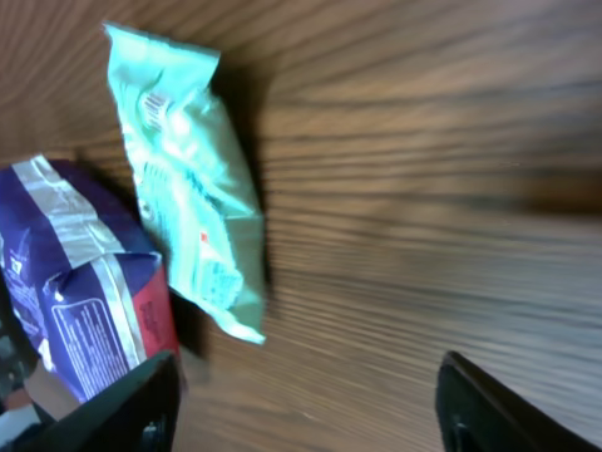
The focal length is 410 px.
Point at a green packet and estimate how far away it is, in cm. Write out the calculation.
Pixel: (197, 196)
Edge pixels: (156, 36), (231, 335)
Apparent size = sqrt((231 - 156)**2 + (335 - 36)**2) = 308 px
Physical size ~ 12.8 cm
Distance = focal length * physical size / apparent size = 410 * 12.8 / 308 = 17.0 cm
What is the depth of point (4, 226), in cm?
21.0
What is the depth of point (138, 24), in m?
0.19
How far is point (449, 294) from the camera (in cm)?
14.0
